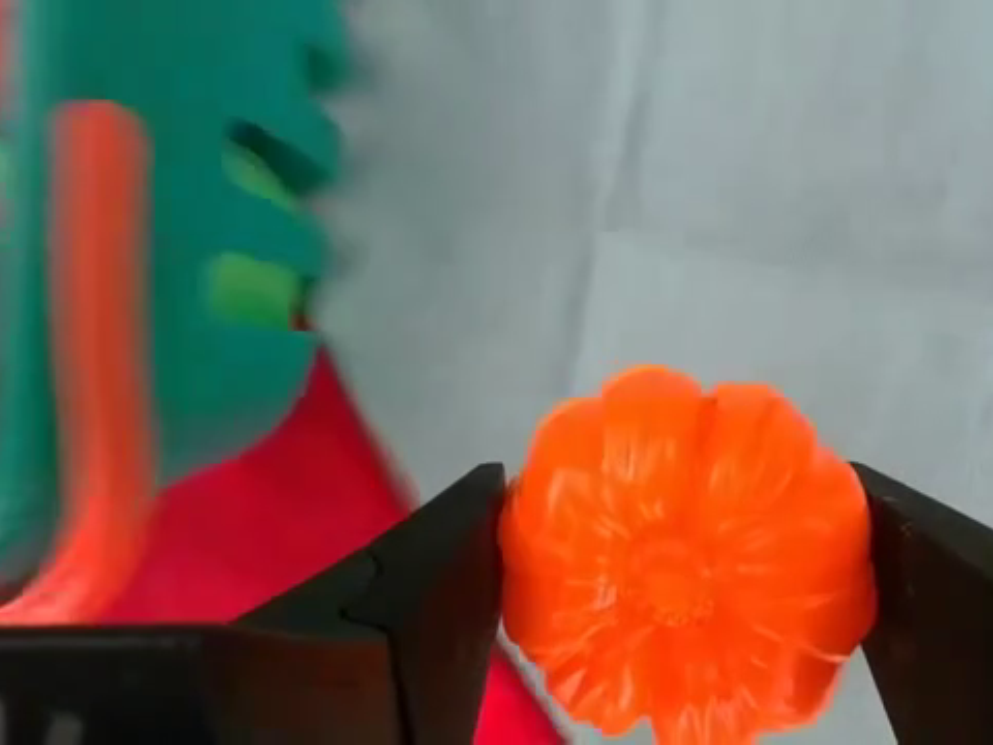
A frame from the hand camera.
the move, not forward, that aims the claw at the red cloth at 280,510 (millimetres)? left by 95 / down by 40
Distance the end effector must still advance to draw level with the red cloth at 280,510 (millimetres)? 62
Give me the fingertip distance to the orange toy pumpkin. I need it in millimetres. 28
